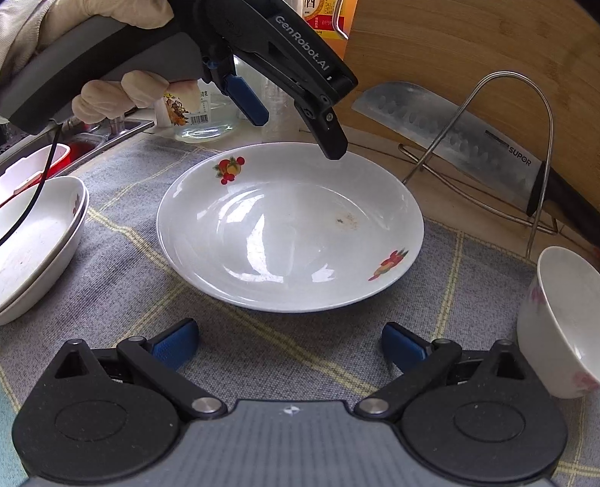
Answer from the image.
* **pixel x=220, y=130 range from camera:** 0.346 m
* **pixel x=126, y=233 range from camera:** 0.191 m
* **pixel x=124, y=257 range from camera:** 0.179 m
